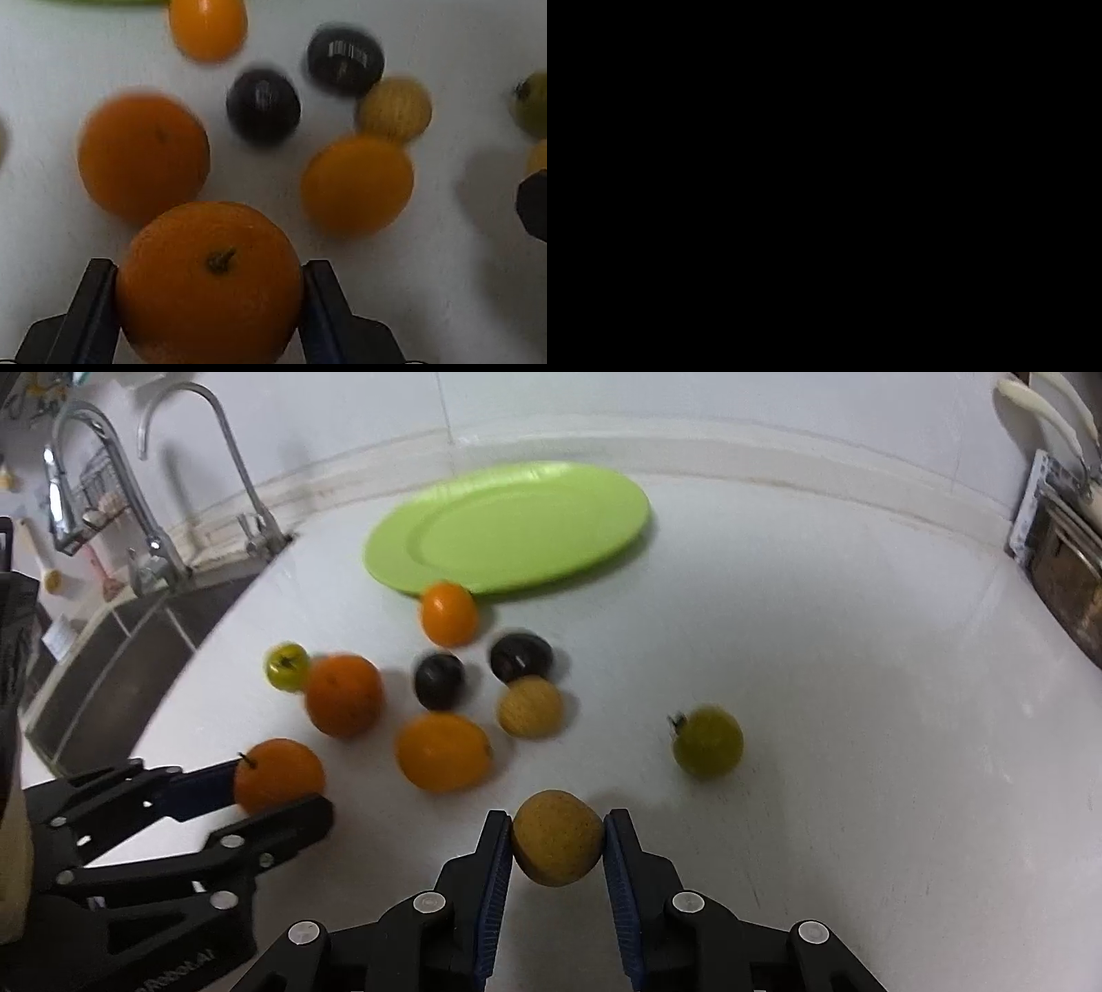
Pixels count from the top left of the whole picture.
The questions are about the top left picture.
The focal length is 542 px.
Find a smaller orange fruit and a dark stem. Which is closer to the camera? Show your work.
Smaller orange fruit: at (208, 17), depth ≈ 19.4 cm
Dark stem: at (220, 261), depth ≈ 9.6 cm
Comparison: 9.6 < 19.4
Closer: dark stem
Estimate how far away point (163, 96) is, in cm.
16.3
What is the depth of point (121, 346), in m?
0.145
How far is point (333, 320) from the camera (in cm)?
9.0
